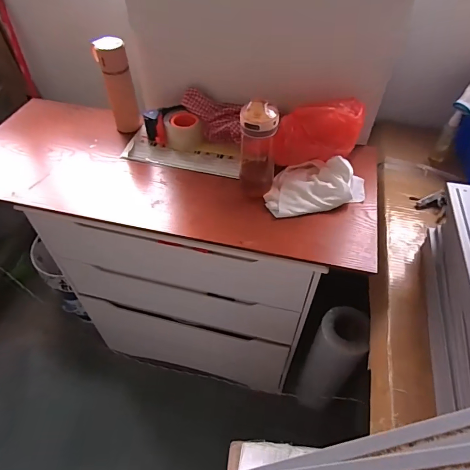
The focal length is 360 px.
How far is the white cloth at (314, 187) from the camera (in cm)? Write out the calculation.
Edge pixels: (263, 199), (364, 180)
True size ≈ 22.4 cm
Size in the image = √((364 − 263)² + (199 − 180)²) = 103 px
Distance = focal length × true size ÷ size in the image = 360 × 22.4 ÷ 103 = 78.3 cm
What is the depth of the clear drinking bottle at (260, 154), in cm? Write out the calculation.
Edge pixels: (260, 100), (258, 197)
True size ≈ 19.8 cm
Size in the image = √((260 − 258)² + (197 − 100)²) = 97 px
Distance = focal length × true size ÷ size in the image = 360 × 19.8 ÷ 97 = 73.5 cm
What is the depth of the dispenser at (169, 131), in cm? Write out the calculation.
Edge pixels: (145, 129), (202, 129)
True size ≈ 14.6 cm
Size in the image = 202 − 145 = 57 px
Distance = focal length × true size ÷ size in the image = 360 × 14.6 ÷ 57 = 92.2 cm
